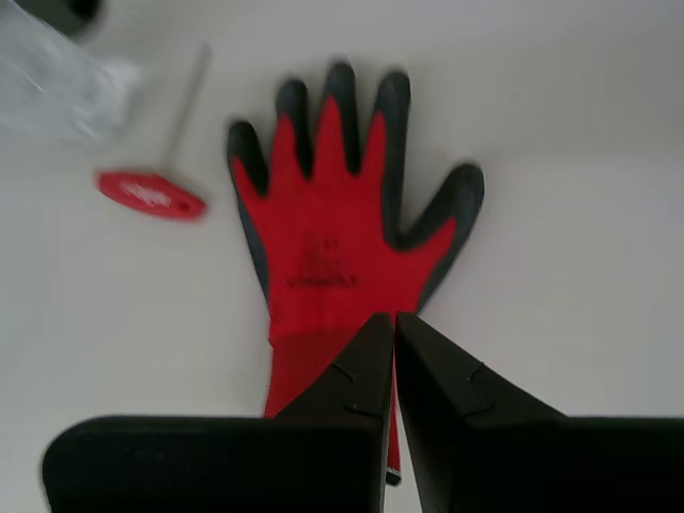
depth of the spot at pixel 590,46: 0.270 m
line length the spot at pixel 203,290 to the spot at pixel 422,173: 0.161 m
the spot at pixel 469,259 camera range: 0.264 m
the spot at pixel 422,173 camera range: 0.268 m
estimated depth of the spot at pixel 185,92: 0.284 m
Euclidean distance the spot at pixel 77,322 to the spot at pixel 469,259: 0.262 m
